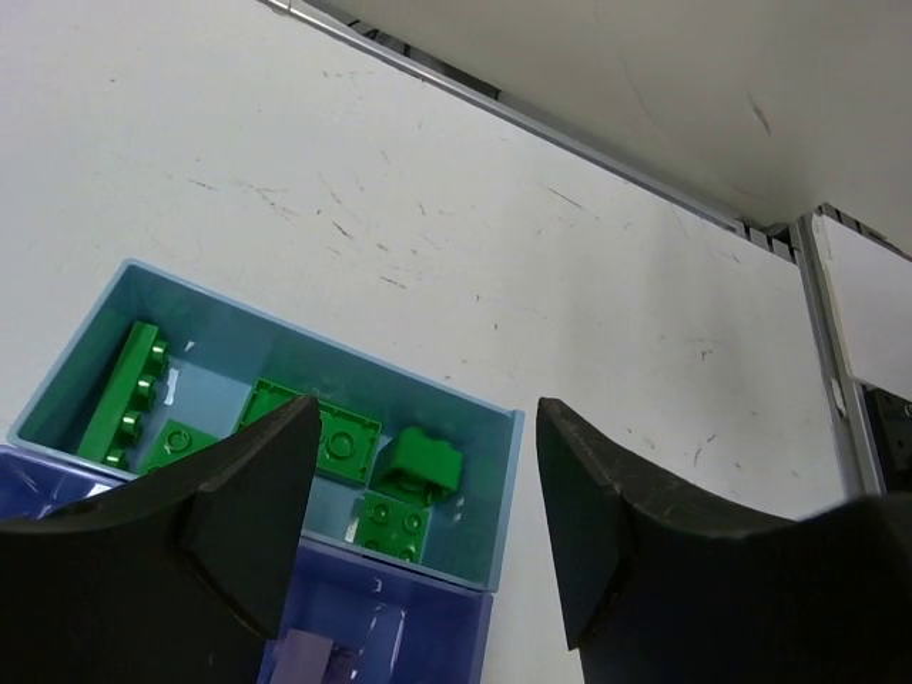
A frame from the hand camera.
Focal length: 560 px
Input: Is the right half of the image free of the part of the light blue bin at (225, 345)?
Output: yes
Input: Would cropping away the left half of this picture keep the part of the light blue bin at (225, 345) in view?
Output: no
